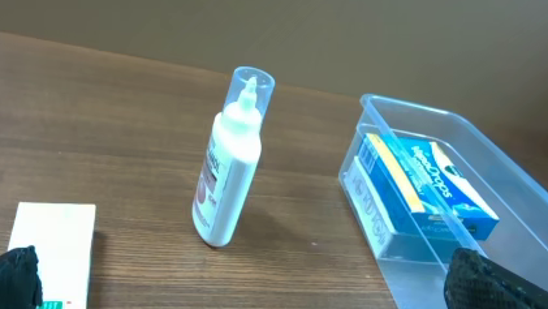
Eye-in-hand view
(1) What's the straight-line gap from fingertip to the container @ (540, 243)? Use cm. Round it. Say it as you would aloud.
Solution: Thirty-six centimetres
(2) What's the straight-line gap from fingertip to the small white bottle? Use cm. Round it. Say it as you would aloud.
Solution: Nineteen centimetres
